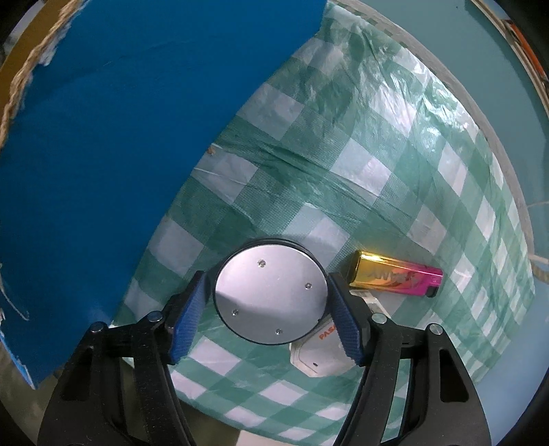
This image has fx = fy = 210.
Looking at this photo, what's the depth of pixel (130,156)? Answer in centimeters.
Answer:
6.2 cm
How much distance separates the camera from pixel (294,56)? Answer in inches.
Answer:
4.4 in
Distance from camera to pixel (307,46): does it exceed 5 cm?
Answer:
yes
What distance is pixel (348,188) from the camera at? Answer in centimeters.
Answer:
12.1 cm
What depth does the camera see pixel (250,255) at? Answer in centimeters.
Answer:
10.1 cm
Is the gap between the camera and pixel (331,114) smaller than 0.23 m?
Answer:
yes
